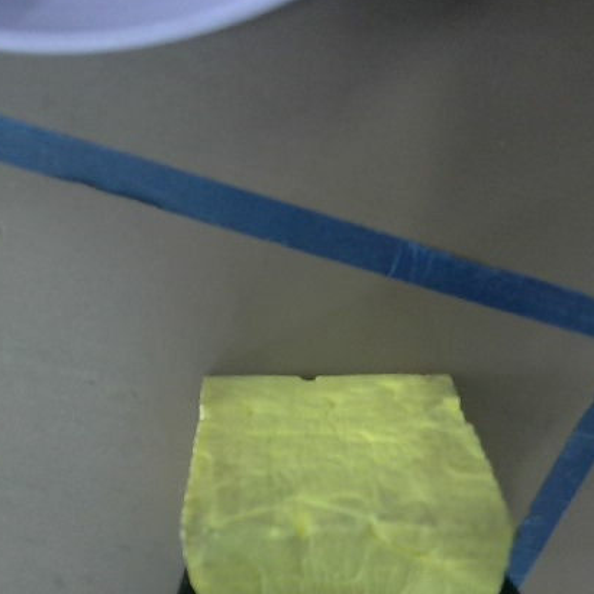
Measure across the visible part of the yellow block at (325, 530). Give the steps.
Physical span ≈ 5.9 cm
Opposite edges: (183, 530), (510, 530)
Span in the image = 510 - 183 = 327 px
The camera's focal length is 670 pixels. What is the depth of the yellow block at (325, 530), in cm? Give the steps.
Depth = focal length · physical span / span in the image = 670 · 5.9 / 327 = 12.1 cm
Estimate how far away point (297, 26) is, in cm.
13.6
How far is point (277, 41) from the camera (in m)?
0.138
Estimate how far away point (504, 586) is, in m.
0.131
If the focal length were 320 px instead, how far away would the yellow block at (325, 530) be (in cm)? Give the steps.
Depth = focal length · physical span / span in the image = 320 · 5.9 / 327 = 5.8 cm
